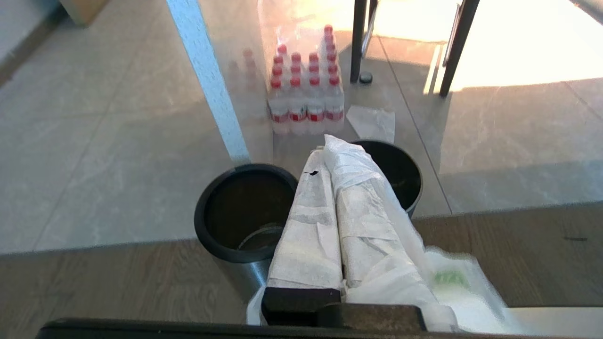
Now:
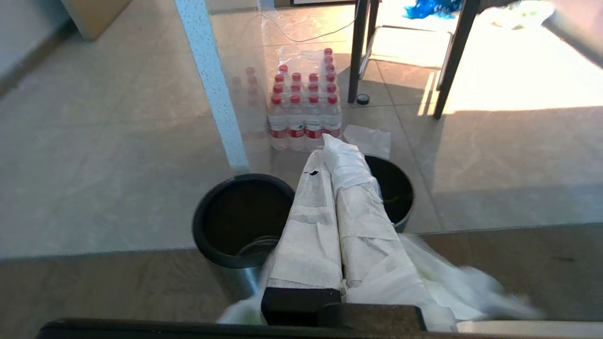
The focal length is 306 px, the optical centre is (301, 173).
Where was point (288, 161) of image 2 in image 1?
[290, 146]
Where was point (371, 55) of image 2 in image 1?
[373, 32]
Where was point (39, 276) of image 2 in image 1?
[47, 270]
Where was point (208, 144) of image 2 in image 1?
[208, 131]
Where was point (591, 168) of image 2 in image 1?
out of view
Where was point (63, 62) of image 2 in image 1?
[57, 50]
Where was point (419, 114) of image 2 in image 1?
[425, 92]
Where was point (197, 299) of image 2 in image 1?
[204, 289]
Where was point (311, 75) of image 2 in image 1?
[311, 55]
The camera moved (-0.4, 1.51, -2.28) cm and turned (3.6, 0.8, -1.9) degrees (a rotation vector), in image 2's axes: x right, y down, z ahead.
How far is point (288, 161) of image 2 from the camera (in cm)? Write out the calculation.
In image 1: (290, 146)
Lens distortion: small
With the camera's turn undone = (290, 146) rotated by (-3.6, -0.8, 1.9) degrees = (286, 165)
Parallax in y = 165 − 161 = 4 px, too small to triangulate
Estimated depth ≈ 109.2 cm
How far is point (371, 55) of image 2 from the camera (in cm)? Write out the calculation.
In image 1: (373, 32)
Lens distortion: small
With the camera's turn undone = (373, 32) rotated by (-3.6, -0.8, 1.9) degrees = (371, 57)
Parallax in y = 57 − 55 = 2 px, too small to triangulate
Estimated depth ≈ 157.8 cm
